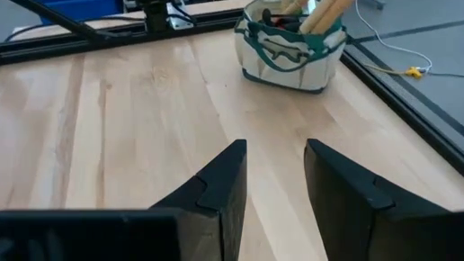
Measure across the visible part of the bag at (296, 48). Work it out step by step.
Real size ≈ 18.7 cm
Edge pixels: (236, 26), (337, 63)
Size in pixels = √((337 - 236)² + (63 - 26)²) = 108 px
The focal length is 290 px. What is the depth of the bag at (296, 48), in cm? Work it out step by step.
Distance from the camera = focal length × real size / size in pixels = 290 × 18.7 / 108 = 50.2 cm
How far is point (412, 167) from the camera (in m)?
0.42
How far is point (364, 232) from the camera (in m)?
0.06
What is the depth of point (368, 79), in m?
0.56
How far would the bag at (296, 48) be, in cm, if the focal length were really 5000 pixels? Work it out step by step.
Distance from the camera = focal length × real size / size in pixels = 5000 × 18.7 / 108 = 865.7 cm
